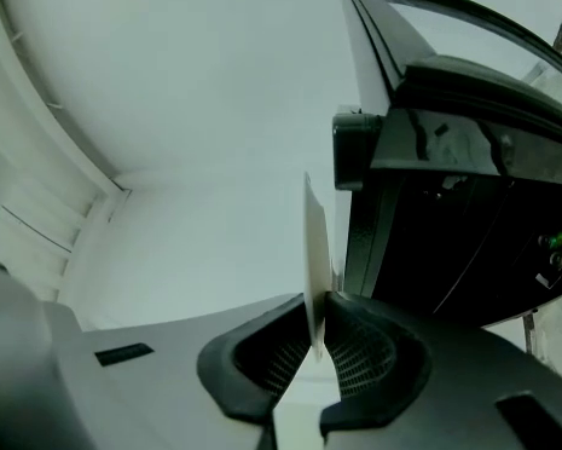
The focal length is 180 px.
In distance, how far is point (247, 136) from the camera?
81.8 centimetres

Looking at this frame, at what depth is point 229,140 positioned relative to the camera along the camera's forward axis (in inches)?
33.84

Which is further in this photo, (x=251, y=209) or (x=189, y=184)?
(x=189, y=184)

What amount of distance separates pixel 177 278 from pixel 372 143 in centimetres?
107.0

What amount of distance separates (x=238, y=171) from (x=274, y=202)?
11.93 inches

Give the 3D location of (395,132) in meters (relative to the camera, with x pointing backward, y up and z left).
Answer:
(-0.052, 0.033, -0.040)

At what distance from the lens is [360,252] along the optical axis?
15.2 centimetres

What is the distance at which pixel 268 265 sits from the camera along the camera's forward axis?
0.810 m

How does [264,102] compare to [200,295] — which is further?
[200,295]

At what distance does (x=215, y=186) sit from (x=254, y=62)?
0.731 metres

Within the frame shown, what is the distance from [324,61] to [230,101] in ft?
1.363

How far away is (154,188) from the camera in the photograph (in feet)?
4.228

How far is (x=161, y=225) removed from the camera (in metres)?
1.100

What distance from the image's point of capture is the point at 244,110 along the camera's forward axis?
70.5 cm

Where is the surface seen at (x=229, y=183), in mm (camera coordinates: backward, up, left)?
(-1083, 242, 314)

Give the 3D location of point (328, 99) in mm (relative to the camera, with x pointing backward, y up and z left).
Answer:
(-592, 484, -164)

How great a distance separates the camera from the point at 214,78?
1.950 ft

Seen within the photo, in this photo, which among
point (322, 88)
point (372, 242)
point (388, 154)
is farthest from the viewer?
point (322, 88)

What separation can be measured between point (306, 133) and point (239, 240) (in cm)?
58.6

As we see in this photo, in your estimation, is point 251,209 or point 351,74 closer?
point 351,74

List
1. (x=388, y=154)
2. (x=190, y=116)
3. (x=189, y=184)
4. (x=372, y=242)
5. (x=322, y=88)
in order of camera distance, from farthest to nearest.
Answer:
(x=189, y=184) → (x=190, y=116) → (x=322, y=88) → (x=372, y=242) → (x=388, y=154)

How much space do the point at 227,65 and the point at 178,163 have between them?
0.697m

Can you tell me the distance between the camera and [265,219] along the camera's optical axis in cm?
91.0
